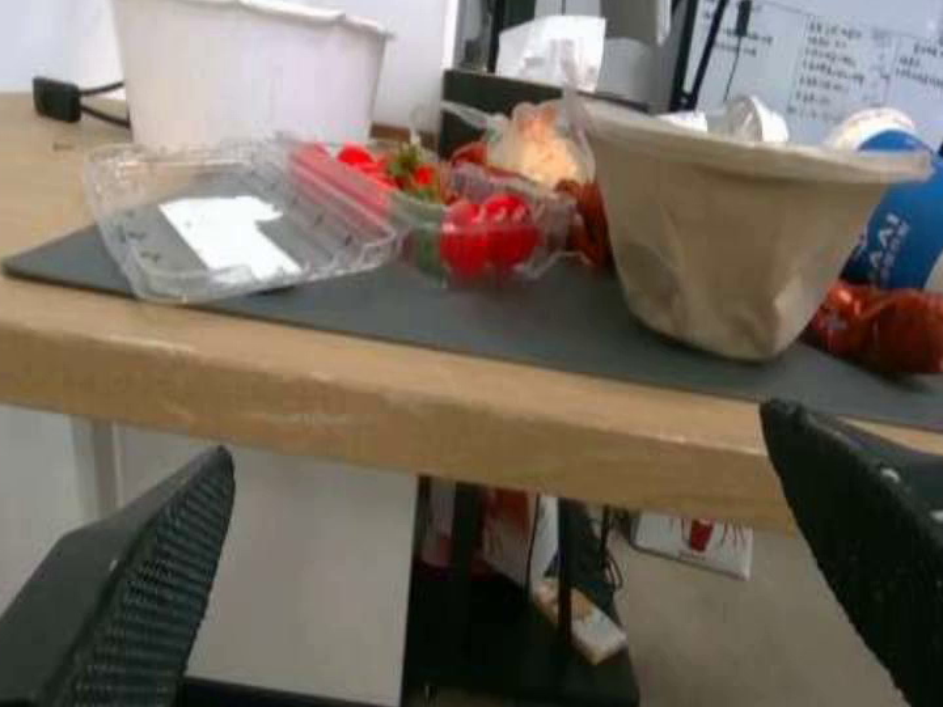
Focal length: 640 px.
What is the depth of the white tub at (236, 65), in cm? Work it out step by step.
Actual size: about 18.5 cm
Opposite edges: (122, 65), (380, 65)
Size in pixels = 380 - 122 = 258 px
Depth = focal length * actual size / size in pixels = 640 * 18.5 / 258 = 45.9 cm
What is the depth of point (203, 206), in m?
0.329
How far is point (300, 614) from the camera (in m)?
0.998
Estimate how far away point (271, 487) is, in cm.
93.7
